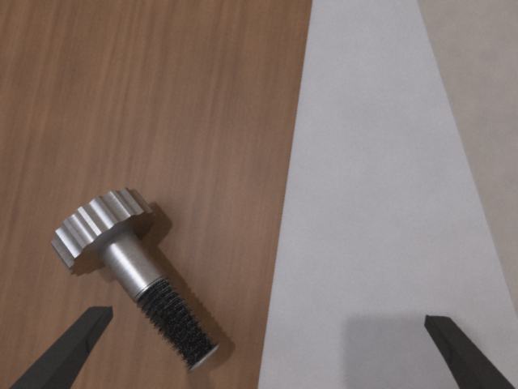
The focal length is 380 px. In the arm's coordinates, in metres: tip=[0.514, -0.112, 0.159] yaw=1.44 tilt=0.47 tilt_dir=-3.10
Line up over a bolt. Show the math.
Bolt: pixel (131, 267)
Going straight down, the gripper lands at: (279, 294)
Gap right in the image ~ -0.066 m
Gap up in the image ~ 0.012 m
Image right, in the arm's axes = (cos(yaw), sin(yaw)) = (cos(1.44), sin(1.44)) = (0.130, 0.991)
Image up, in the arm's axes = (-sin(yaw), cos(yaw)) = (-0.991, 0.130)
Move = gap right * image right + gap up * image up = -0.066 * (0.130, 0.991) + 0.012 * (-0.991, 0.130) = (-0.020, -0.064) m
Target = tip + move = (0.514, -0.112) + (-0.020, -0.064) = (0.494, -0.176) m
Distance to move = sqrt((-0.020)**2 + (-0.064)**2) = 0.067 m
Lined up already (within 0.02 m)? 0.067 >= 0.02, so no
